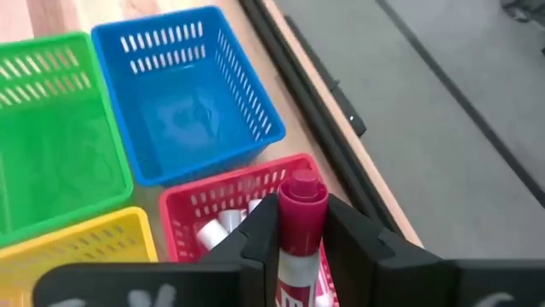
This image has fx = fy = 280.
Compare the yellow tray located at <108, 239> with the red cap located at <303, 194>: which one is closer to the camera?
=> the red cap
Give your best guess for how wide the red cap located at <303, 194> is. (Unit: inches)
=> about 0.6 in
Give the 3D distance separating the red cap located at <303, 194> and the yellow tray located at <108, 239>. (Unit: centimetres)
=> about 16.1 cm
